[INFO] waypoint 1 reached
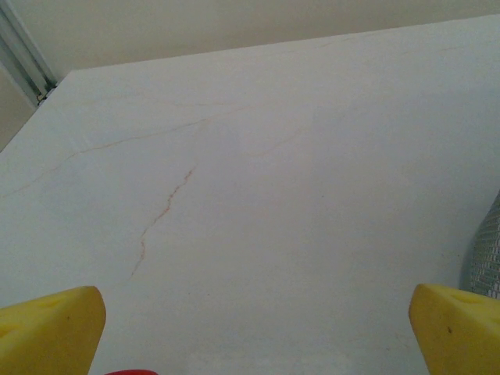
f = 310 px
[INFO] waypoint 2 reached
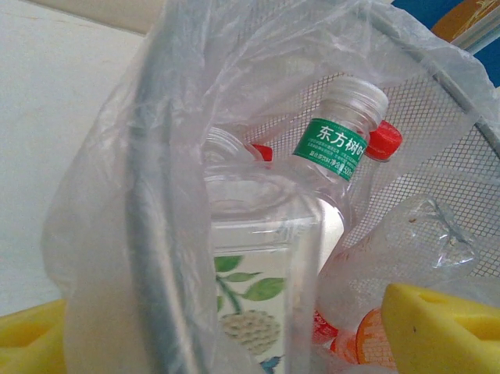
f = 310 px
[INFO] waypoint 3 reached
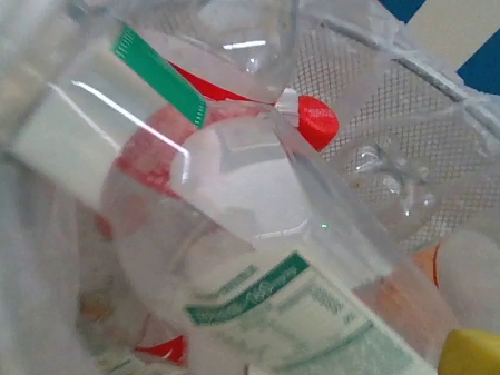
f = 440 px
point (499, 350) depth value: 0.08 m
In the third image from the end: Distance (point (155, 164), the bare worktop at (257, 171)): 0.09 m
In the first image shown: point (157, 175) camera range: 0.25 m
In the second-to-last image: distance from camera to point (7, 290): 0.25 m
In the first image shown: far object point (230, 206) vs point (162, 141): point (162, 141)
